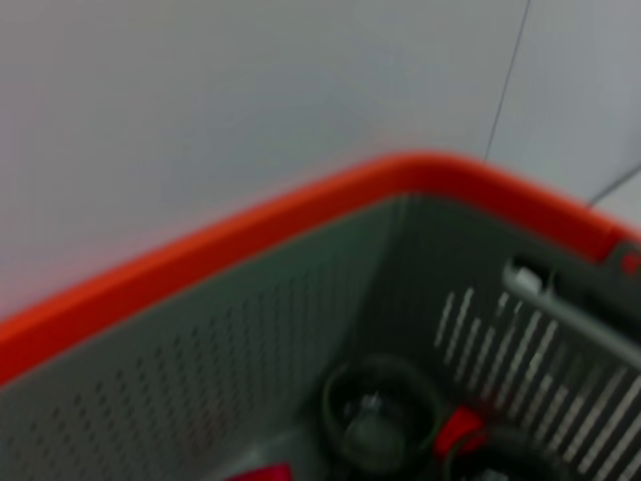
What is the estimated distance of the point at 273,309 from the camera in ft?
1.127

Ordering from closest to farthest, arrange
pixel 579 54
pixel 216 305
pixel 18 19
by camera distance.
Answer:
1. pixel 18 19
2. pixel 216 305
3. pixel 579 54

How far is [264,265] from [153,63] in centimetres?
12.5

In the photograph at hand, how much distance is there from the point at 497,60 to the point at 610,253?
0.461 feet

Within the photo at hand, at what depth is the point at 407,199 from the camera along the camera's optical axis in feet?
1.158

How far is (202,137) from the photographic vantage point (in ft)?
0.841

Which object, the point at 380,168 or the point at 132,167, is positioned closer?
the point at 132,167

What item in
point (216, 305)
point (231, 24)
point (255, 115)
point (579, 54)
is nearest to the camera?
point (231, 24)

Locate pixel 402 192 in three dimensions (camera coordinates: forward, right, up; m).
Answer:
(0.352, 0.051, 0.030)

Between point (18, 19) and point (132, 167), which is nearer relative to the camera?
point (18, 19)

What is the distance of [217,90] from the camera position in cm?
24.8

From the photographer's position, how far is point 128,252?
0.265 meters

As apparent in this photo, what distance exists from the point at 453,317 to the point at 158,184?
0.716 ft

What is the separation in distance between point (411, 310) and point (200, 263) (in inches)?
7.01

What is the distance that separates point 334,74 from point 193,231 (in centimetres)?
9.8

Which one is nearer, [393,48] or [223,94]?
[223,94]

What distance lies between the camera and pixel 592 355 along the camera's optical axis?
1.084ft

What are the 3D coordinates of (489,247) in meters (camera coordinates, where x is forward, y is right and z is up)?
(0.349, 0.100, -0.001)

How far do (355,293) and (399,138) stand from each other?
0.338ft

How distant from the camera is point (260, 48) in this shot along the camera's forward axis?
0.250 metres

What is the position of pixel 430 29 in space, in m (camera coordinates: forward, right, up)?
(0.314, 0.059, 0.110)

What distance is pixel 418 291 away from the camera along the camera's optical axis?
0.398 m

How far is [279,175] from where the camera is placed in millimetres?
300
